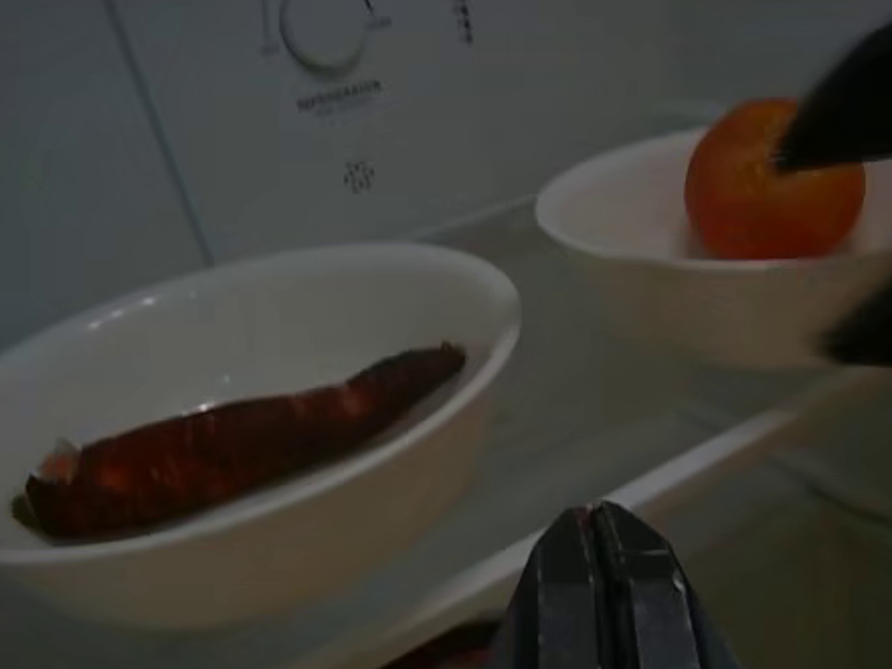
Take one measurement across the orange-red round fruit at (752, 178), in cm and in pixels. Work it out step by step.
Physical size ≈ 6.3 cm
Edges: (686, 178), (864, 178)
Size in the image = 864 − 686 = 178 px
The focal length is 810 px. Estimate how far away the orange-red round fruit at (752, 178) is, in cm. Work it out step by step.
Depth = focal length × physical size / size in the image = 810 × 6.3 / 178 = 28.7 cm
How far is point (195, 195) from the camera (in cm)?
38.7
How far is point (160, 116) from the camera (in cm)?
36.7
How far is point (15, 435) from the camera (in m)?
0.229
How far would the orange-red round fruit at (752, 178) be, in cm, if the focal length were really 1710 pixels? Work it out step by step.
Depth = focal length × physical size / size in the image = 1710 × 6.3 / 178 = 60.5 cm
